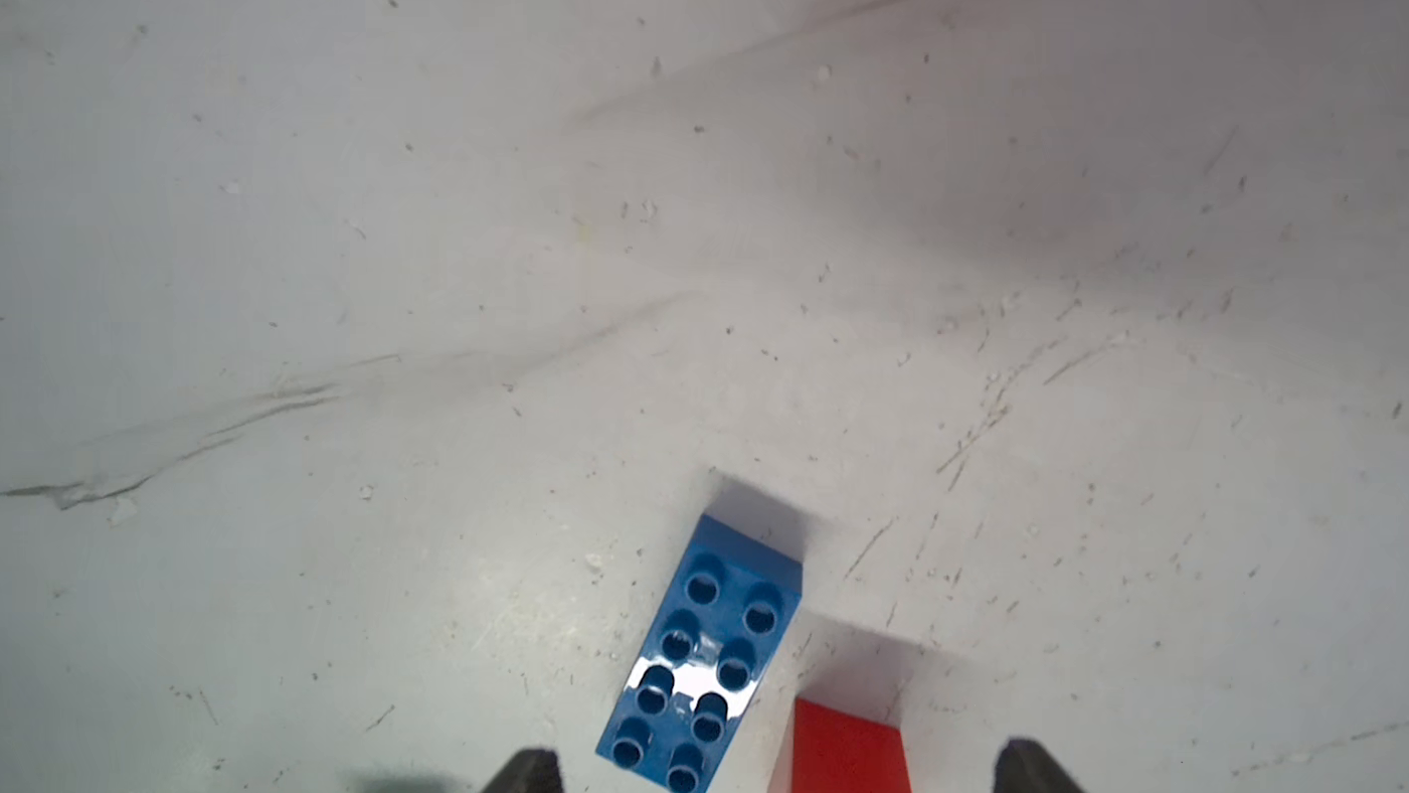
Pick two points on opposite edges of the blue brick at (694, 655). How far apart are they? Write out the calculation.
True size ≈ 3.0 cm
Edges: (648, 634), (757, 686)
Size in the image = √((757 − 648)² + (686 − 634)²) = 121 px
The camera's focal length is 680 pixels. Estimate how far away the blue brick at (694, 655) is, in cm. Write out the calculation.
Distance = focal length × true size ÷ size in the image = 680 × 3.0 ÷ 121 = 16.9 cm
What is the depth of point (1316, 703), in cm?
19.0
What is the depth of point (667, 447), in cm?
18.8
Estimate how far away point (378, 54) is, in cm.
17.5
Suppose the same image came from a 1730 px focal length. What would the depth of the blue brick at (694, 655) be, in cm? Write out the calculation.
Distance = focal length × true size ÷ size in the image = 1730 × 3.0 ÷ 121 = 42.9 cm
